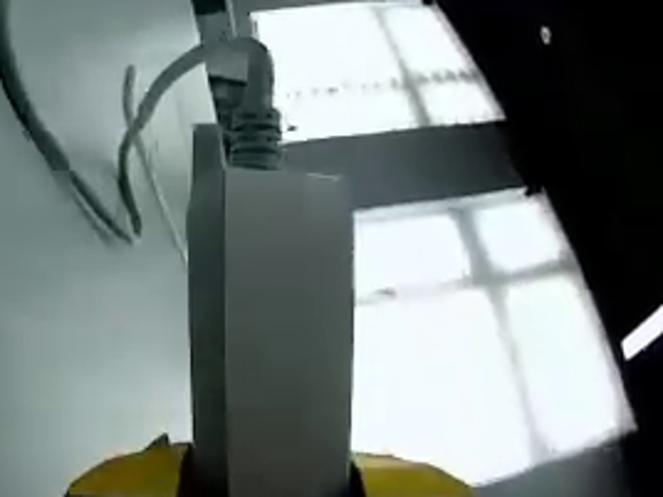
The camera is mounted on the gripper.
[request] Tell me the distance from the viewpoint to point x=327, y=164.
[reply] 338.5 cm
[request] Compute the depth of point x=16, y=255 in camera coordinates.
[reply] 17.2 cm
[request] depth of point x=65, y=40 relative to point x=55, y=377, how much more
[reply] 4.4 cm
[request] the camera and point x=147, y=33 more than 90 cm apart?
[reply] no
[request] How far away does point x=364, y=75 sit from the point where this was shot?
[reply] 389.6 cm
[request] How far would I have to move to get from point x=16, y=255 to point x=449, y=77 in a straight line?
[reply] 412.2 cm
